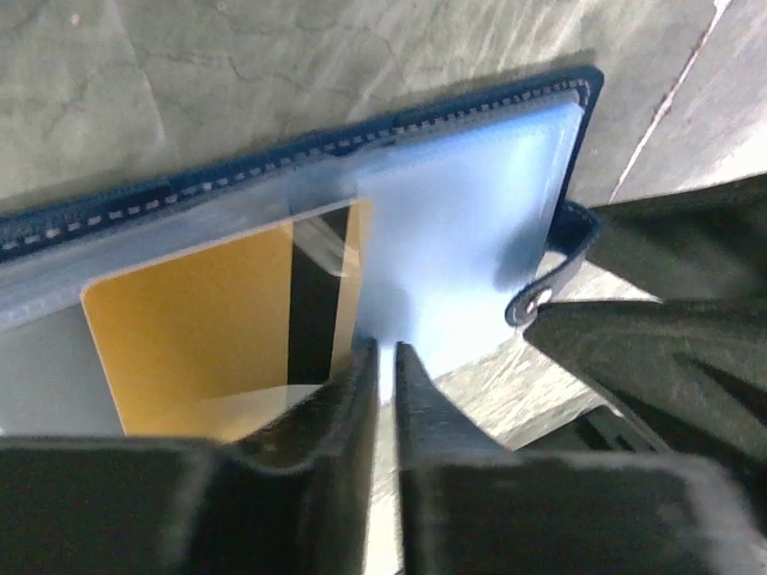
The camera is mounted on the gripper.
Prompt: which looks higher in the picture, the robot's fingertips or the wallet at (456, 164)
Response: The wallet at (456, 164) is higher in the picture.

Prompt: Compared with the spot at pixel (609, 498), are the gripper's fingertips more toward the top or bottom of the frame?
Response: The gripper's fingertips are nearer the top of the frame than the spot at pixel (609, 498).

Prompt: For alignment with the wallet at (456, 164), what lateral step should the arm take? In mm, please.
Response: For the wallet at (456, 164): 16mm to the right.

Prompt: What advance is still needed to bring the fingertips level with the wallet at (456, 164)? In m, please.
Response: It's 0.011m.

